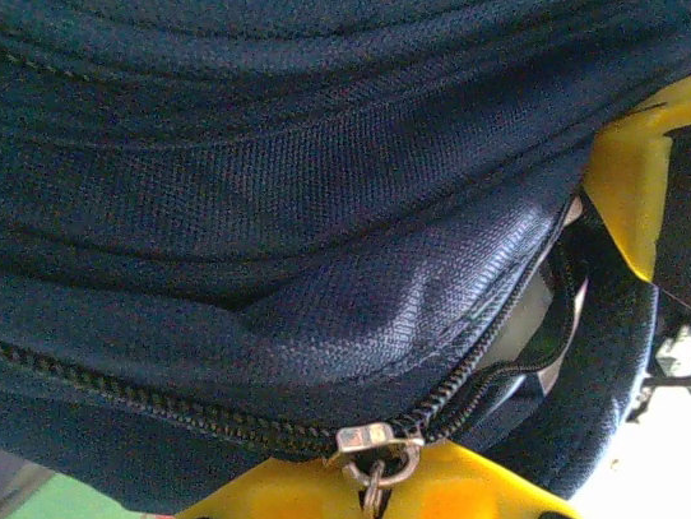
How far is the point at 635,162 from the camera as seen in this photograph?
0.326 ft

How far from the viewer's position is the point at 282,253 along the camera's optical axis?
0.254 ft

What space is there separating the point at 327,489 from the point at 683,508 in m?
0.424

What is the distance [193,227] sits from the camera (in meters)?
0.074

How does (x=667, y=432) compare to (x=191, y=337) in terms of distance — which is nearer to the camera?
(x=191, y=337)

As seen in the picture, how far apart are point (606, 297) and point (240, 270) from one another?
0.377 feet

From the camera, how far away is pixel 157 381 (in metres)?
0.072

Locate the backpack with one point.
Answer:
(282,161)

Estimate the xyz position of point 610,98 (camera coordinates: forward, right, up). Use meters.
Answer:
(0.110, 0.059, 0.036)

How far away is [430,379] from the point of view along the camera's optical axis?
8.2 centimetres

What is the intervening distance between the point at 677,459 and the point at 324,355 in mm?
402

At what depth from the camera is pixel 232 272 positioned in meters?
0.077

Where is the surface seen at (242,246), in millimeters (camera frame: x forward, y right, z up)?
(76, -15, 2)

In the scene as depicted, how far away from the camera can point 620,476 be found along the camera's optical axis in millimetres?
321

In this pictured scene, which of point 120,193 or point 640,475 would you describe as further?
point 640,475

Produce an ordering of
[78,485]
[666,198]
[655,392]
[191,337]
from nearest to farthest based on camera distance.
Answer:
[191,337] → [666,198] → [78,485] → [655,392]

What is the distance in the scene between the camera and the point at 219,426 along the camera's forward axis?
0.242 feet

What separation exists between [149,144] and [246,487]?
51mm
